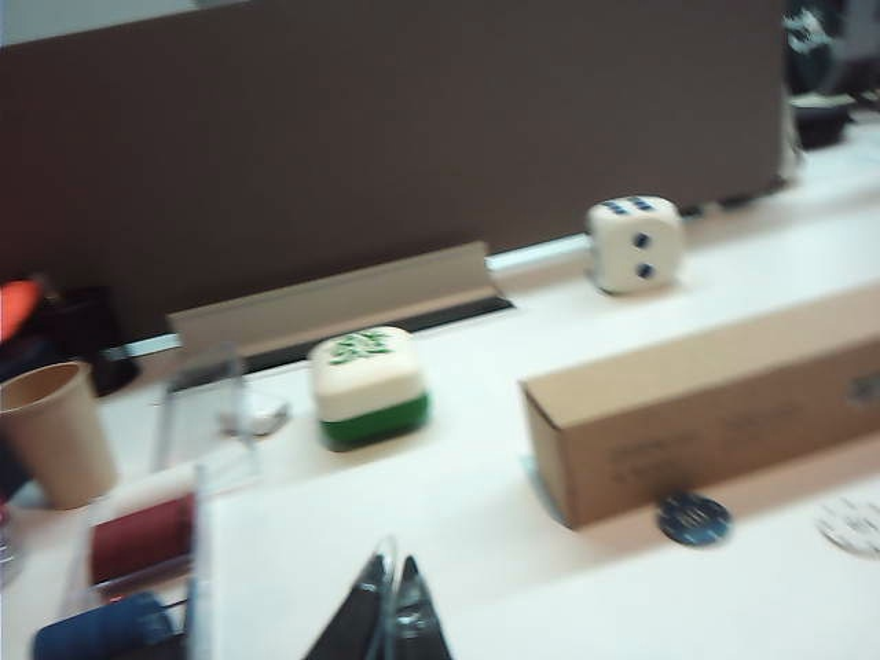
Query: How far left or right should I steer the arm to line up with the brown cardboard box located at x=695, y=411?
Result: My estimate is 14.2 centimetres to the right.
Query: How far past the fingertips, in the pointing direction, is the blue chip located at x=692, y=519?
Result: Something like 18.8 centimetres.
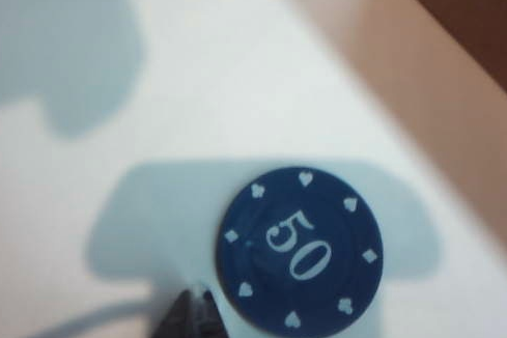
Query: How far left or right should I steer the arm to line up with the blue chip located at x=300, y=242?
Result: My estimate is 2.3 centimetres to the right.
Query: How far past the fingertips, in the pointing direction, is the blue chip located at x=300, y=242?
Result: Something like 1.7 centimetres.
